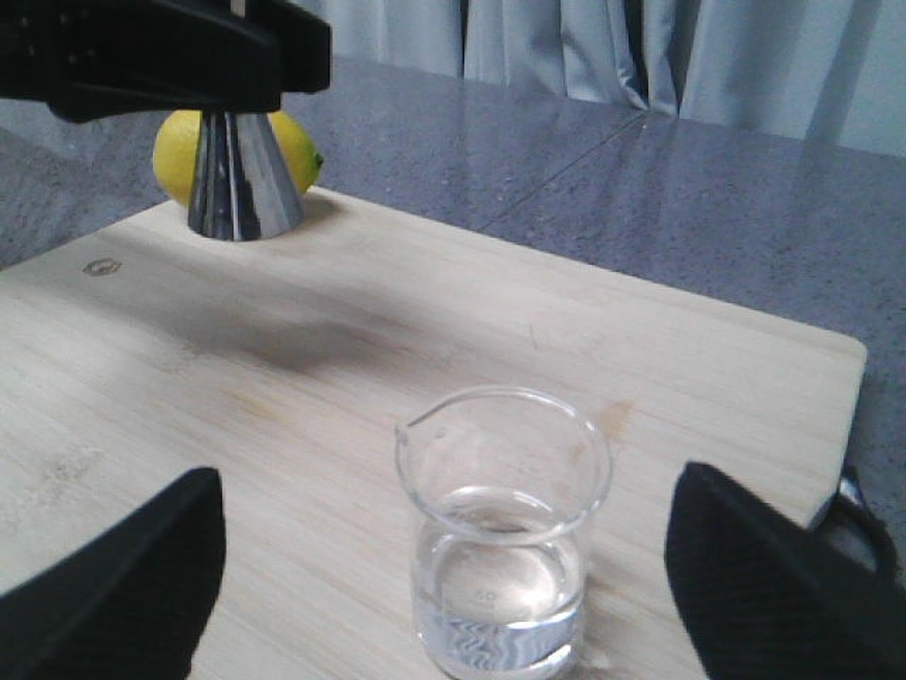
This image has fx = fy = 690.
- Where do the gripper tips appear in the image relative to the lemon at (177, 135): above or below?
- In the image, the gripper tips are below the lemon at (177, 135).
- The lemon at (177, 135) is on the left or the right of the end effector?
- For the lemon at (177, 135), it's left.
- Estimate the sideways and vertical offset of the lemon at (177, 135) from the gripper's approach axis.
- You'd move 141 millimeters to the left and 36 millimeters up.
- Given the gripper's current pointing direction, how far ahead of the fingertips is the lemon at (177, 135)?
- 273 millimeters more.
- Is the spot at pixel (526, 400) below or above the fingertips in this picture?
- In the picture, the spot at pixel (526, 400) is above the fingertips.
